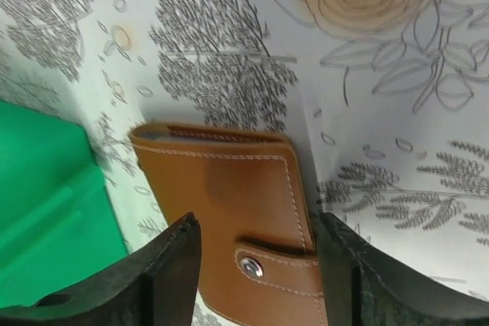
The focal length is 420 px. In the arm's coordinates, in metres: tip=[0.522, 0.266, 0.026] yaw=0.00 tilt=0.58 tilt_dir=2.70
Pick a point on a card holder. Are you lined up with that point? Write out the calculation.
Card holder: pixel (221, 172)
Where the gripper would land: (263, 213)
Offset right in the picture ≈ -0.017 m
Offset up in the picture ≈ 0.013 m
Picture right, in the arm's axes = (cos(yaw), sin(yaw)) = (cos(0.00), sin(0.00)) = (1.000, 0.000)
Picture up, in the arm's axes = (-sin(yaw), cos(yaw)) = (0.000, 1.000)
Move = offset right × picture right + offset up × picture up = -0.017 × (1.000, 0.000) + 0.013 × (0.000, 1.000) = (-0.017, 0.013) m
New position = tip + move = (0.522, 0.266) + (-0.017, 0.013) = (0.505, 0.279) m
Length of the move = √((-0.017)² + 0.013²) = 0.021 m
Lined up (within 0.02 m)? 0.021 ≥ 0.02, so no
